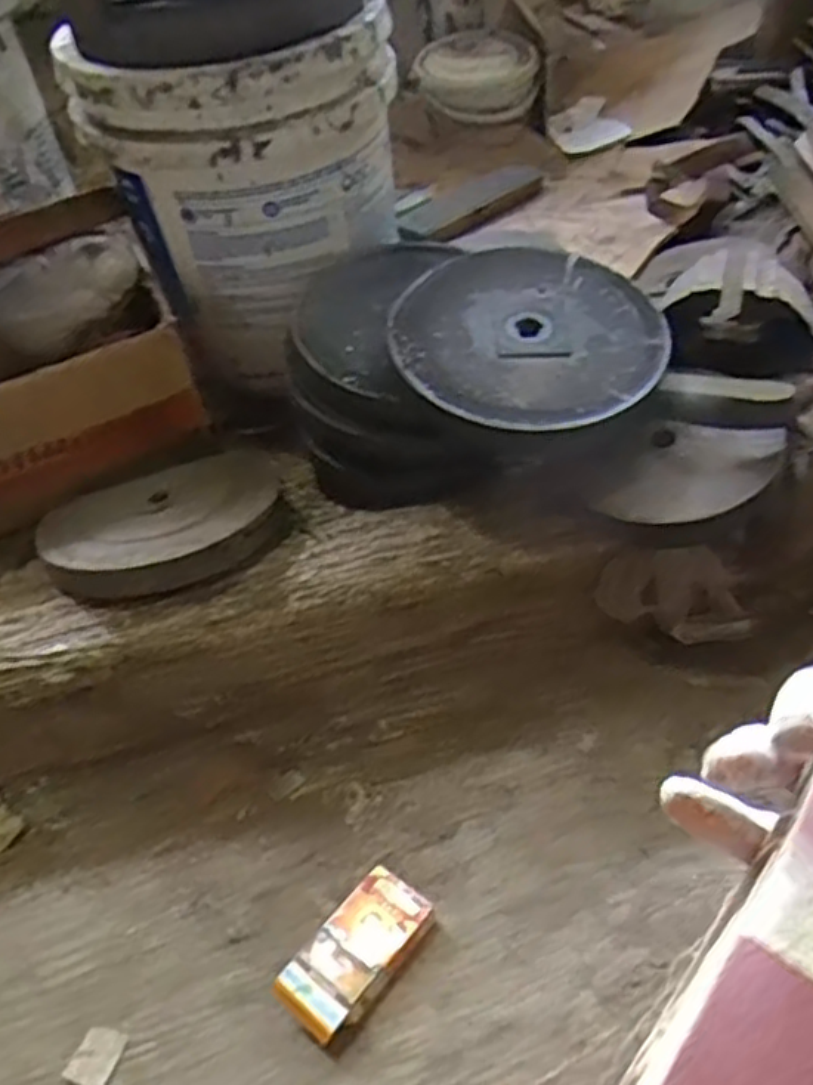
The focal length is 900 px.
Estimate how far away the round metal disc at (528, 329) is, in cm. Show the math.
Edge pixels: (386, 341), (671, 341)
Real span ≈ 23.5 cm
Span in pixels = 671 − 386 = 285 px
Depth = focal length × real span / span in pixels = 900 × 23.5 / 285 = 74.2 cm
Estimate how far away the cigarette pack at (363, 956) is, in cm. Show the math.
Edge pixels: (414, 889), (296, 1020)
Real span ≈ 11.8 cm
Span in pixels = √((414 − 296)² + (1020 − 889)²) = 176 px
Depth = focal length × real span / span in pixels = 900 × 11.8 / 176 = 60.3 cm
